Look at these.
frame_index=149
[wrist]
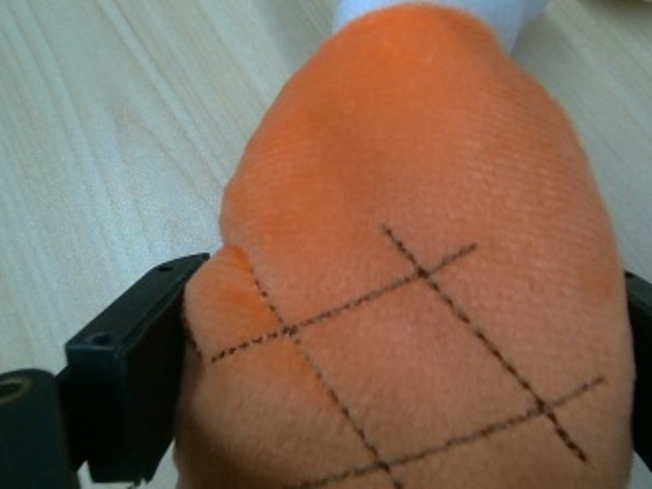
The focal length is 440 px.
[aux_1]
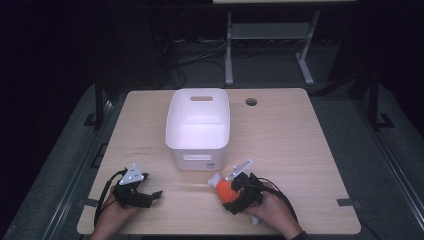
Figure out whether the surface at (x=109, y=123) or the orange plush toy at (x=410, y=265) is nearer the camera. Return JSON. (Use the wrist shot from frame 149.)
{"value": "orange plush toy at (x=410, y=265)"}
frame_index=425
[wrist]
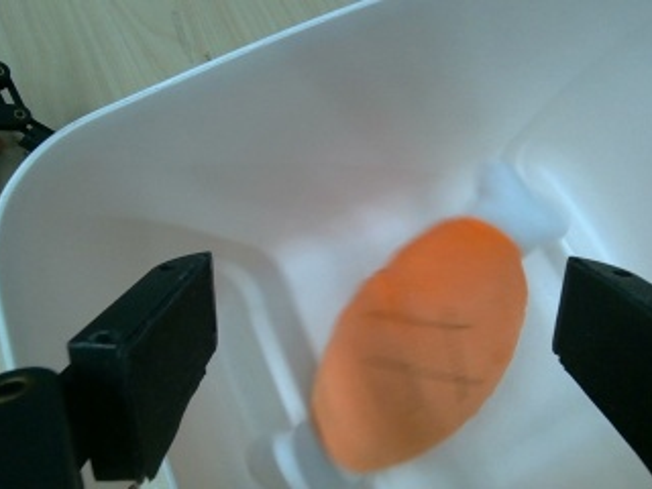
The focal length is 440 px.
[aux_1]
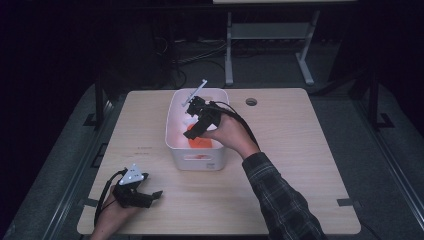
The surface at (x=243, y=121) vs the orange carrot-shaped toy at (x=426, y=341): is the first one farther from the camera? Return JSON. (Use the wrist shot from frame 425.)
{"value": false}
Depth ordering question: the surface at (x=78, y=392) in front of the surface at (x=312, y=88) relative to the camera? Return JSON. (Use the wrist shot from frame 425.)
{"value": true}
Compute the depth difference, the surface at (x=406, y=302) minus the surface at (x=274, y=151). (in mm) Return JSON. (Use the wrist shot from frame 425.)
{"value_mm": 30}
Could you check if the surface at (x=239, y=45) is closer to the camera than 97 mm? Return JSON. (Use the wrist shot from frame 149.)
{"value": false}
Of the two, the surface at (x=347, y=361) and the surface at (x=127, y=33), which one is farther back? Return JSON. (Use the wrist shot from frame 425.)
{"value": "surface at (x=127, y=33)"}
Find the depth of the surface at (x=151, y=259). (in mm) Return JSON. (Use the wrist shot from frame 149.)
{"value_mm": 119}
